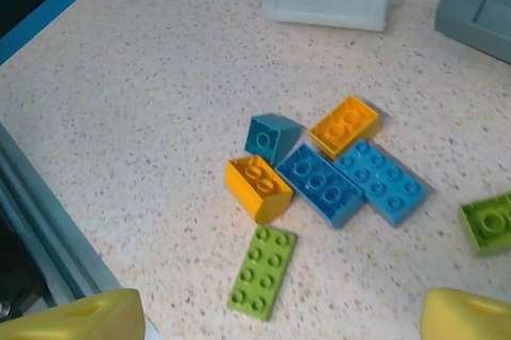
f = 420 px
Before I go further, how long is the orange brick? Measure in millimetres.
around 57 millimetres
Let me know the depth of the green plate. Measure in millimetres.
around 303 millimetres
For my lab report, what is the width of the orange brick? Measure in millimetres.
around 39 millimetres
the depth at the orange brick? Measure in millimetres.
around 316 millimetres
